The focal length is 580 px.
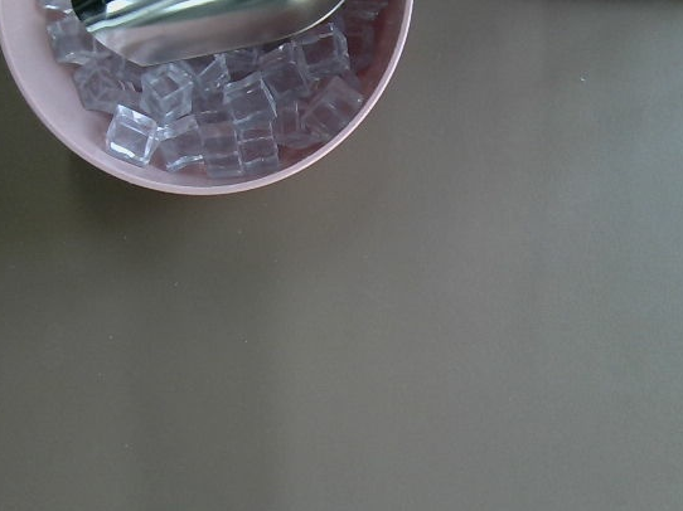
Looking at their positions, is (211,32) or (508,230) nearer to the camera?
(211,32)

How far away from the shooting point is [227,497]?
0.365 m

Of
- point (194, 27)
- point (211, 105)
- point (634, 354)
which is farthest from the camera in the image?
point (634, 354)

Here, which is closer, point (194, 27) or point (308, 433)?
point (194, 27)

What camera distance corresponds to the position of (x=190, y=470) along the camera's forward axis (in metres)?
0.366

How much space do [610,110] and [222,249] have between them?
0.257 meters

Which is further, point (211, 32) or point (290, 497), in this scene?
point (290, 497)

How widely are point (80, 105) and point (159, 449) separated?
8.39 inches

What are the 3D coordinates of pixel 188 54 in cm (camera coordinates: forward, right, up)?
(29.9, -7.8, 10.3)

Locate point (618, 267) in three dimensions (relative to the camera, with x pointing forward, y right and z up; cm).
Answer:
(36.6, 17.2, -0.8)

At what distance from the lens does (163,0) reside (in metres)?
0.280

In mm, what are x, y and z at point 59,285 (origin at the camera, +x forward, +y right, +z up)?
(367, -179, -19)

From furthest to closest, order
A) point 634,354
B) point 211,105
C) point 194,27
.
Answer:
point 634,354 > point 211,105 > point 194,27

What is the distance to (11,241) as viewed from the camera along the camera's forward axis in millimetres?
367

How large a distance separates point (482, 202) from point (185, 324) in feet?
0.661

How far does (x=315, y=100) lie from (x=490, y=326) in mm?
176

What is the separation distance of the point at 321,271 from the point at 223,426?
117 mm

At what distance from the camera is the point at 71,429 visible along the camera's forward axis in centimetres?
36.6

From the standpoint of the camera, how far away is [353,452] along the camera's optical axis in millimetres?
365

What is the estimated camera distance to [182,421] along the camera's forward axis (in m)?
0.366

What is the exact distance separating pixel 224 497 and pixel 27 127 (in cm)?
26.7

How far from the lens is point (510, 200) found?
0.366 metres

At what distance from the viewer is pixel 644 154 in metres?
0.366
